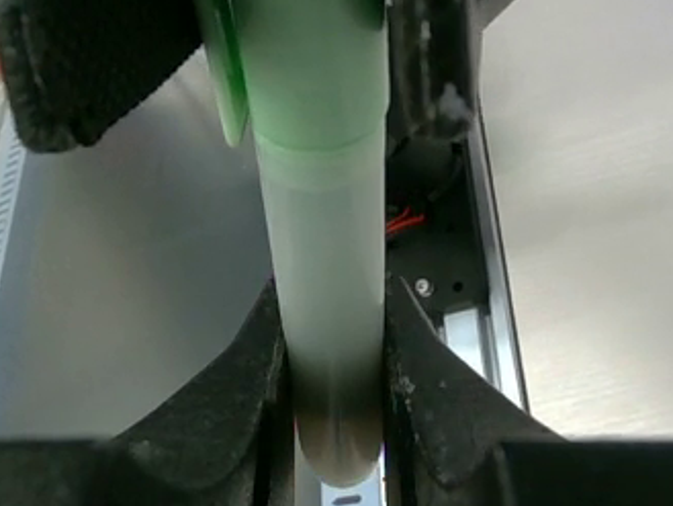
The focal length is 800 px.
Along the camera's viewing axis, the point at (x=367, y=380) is 12 centimetres out.
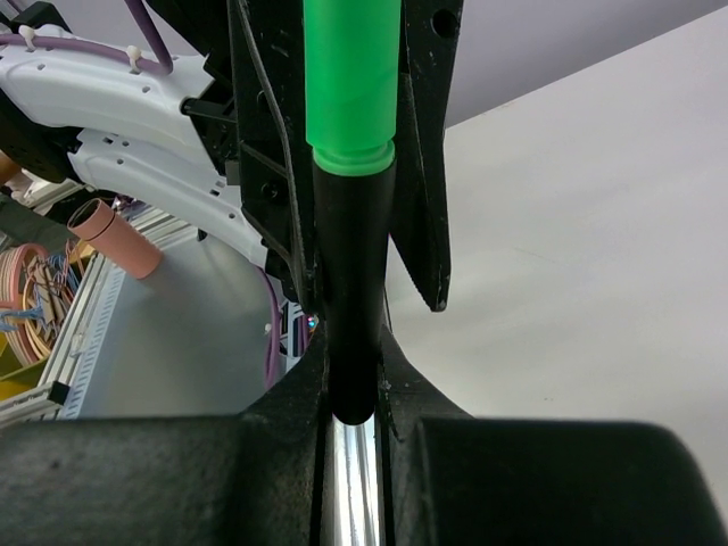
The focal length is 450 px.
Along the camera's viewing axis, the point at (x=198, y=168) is 40 centimetres out.
